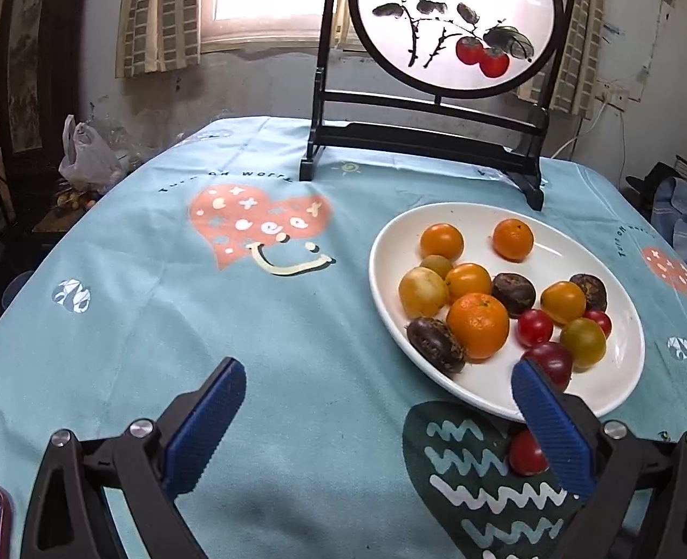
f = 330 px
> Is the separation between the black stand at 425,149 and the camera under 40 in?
yep
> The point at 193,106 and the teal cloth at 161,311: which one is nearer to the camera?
The closer one is the teal cloth at 161,311.
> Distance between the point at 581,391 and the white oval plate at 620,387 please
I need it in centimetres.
My estimate is 3.2 cm.
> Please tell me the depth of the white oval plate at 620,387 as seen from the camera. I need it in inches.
Its depth is about 6.6 in.
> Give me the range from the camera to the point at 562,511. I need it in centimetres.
Somewhere near 13.5 cm.
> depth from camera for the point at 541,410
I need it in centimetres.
The point at 541,410 sits about 8.2 cm away.
